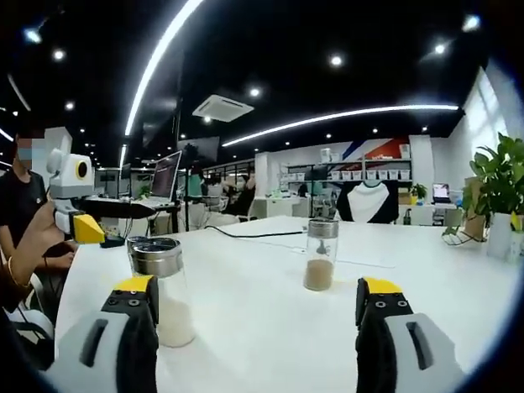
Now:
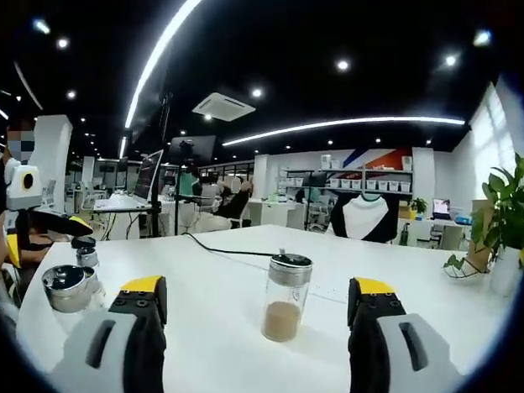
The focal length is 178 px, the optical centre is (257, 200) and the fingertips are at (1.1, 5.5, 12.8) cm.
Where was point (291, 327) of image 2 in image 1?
[328, 278]
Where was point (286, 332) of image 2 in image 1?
[324, 282]
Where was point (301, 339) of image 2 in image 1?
[337, 289]
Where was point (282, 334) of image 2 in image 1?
[321, 284]
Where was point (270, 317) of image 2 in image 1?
[311, 269]
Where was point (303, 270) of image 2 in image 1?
[334, 225]
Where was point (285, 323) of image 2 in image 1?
[323, 274]
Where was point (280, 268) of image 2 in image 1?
[318, 224]
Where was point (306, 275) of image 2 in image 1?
[336, 230]
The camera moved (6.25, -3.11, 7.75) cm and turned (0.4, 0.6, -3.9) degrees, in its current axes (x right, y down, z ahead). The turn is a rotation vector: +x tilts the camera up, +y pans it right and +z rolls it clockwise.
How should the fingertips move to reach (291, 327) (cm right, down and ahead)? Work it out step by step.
Match in image 1: (328, 278)
Lens distortion: too large to triangulate
Estimated depth ≈ 19.1 cm
Right of the camera ≈ 4.6 cm
Down from the camera ≈ 17.0 cm
From the fingertips = (right, down, depth) - fingertips = (4.6, 17.0, 19.1) - (1.1, 5.5, 12.8) = (3.5, 11.5, 6.3) cm
Between the fingers? no
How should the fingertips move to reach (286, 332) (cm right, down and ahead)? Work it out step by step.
Match in image 1: (324, 282)
Lens distortion: too large to triangulate
Estimated depth ≈ 18.9 cm
Right of the camera ≈ 3.9 cm
Down from the camera ≈ 17.7 cm
From the fingertips = (right, down, depth) - fingertips = (3.9, 17.7, 18.9) - (1.1, 5.5, 12.8) = (2.8, 12.2, 6.1) cm
Between the fingers? no
